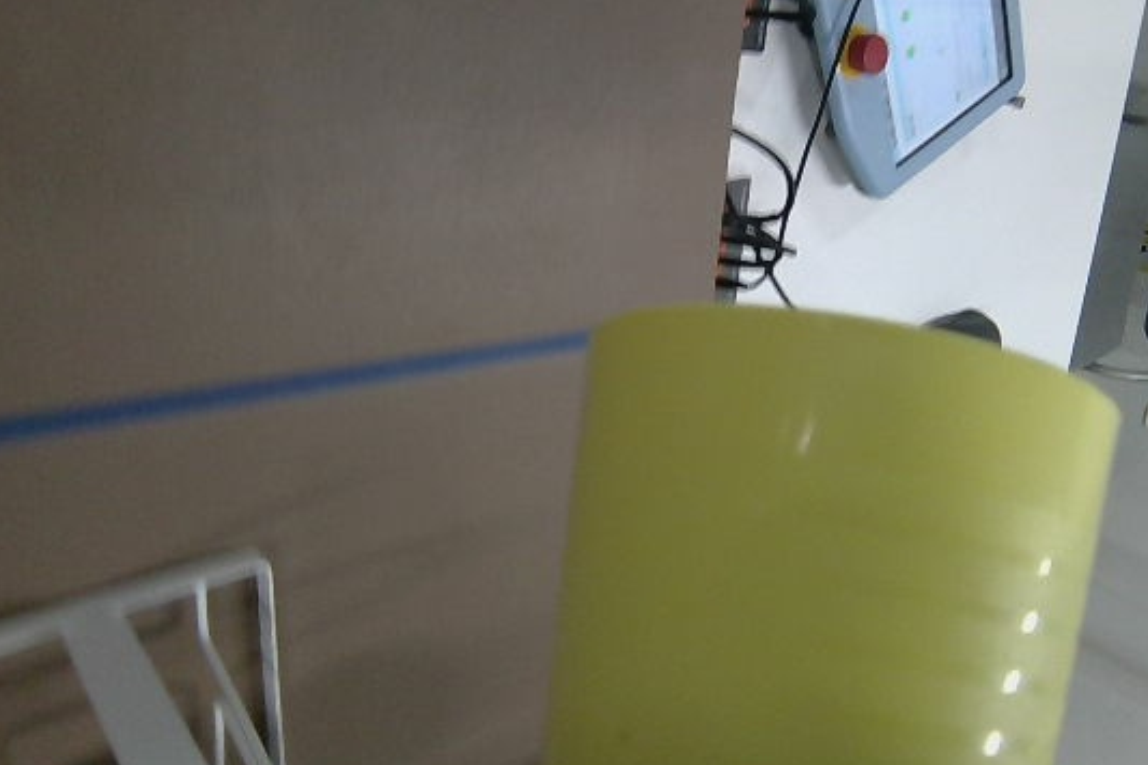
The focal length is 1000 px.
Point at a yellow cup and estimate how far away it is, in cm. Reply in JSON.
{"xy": [832, 539], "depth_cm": 11.2}
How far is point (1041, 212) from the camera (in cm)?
99.2
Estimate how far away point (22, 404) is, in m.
0.336
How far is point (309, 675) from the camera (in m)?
0.443
